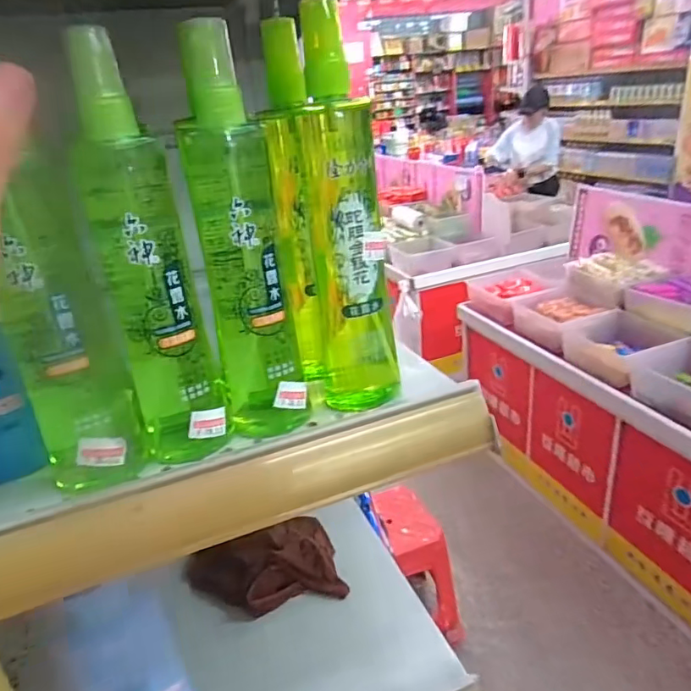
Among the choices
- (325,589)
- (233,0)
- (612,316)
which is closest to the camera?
(233,0)

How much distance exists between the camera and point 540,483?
2.371m

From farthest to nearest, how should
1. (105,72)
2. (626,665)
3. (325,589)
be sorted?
1. (626,665)
2. (325,589)
3. (105,72)

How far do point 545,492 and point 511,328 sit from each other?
0.719 meters

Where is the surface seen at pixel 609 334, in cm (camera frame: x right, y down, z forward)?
(104.0, -4.2, 211.7)

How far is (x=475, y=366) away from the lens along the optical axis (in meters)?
2.620

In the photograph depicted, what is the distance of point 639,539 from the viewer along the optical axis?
6.314ft

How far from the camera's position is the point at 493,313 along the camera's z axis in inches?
93.01

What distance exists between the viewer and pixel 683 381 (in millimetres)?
1678

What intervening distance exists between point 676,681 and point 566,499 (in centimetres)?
70.1

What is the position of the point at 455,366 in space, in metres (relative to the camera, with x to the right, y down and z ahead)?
(0.574, 0.109, 2.814)

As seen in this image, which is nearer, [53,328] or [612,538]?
[53,328]

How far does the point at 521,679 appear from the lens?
1.738 metres

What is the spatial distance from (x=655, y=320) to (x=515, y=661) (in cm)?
137.9

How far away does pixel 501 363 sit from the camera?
7.881 feet

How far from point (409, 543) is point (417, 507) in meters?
0.113

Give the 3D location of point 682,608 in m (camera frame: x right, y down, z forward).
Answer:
(1.115, 0.871, 1.779)

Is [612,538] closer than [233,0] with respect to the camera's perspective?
No

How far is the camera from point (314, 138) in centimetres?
27.9

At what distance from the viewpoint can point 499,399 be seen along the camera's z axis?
2488 mm

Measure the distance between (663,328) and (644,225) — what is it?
1.492 feet

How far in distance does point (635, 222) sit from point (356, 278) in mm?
2351

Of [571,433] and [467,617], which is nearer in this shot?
[467,617]
